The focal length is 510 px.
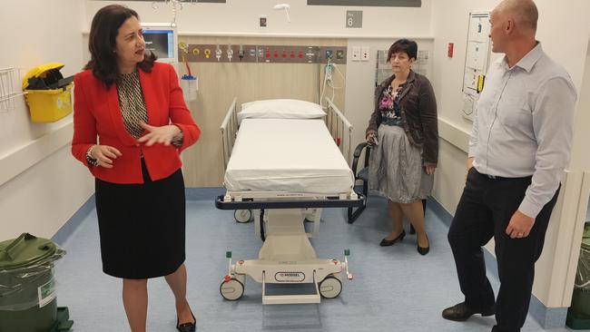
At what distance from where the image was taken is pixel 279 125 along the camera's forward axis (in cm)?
362

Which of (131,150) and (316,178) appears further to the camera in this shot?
(316,178)

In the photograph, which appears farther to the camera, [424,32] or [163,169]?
[424,32]

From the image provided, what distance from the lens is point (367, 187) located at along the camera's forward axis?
4.24m

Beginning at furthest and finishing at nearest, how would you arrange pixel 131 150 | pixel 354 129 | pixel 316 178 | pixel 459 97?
1. pixel 354 129
2. pixel 459 97
3. pixel 316 178
4. pixel 131 150

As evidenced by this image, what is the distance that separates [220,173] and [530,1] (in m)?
3.18

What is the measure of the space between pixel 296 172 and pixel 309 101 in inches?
82.3

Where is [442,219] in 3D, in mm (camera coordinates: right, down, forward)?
(1221, 447, 4199)

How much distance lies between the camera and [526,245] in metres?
2.16

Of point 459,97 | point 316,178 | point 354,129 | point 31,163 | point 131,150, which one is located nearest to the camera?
point 131,150

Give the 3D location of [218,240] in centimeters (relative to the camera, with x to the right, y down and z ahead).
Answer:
(-57, 55, 375)

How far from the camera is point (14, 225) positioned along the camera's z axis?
288 cm

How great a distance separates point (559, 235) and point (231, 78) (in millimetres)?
2858

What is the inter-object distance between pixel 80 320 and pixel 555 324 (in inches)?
100

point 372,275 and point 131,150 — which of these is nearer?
point 131,150

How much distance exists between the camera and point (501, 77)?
215cm

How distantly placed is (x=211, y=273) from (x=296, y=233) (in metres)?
0.67

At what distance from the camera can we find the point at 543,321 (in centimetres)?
269

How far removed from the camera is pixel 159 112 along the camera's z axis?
208cm

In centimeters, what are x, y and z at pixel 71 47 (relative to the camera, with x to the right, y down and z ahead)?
(-171, -90, 387)

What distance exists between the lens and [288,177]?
2541 millimetres

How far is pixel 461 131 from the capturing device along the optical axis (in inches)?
147

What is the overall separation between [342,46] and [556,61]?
2.15 meters
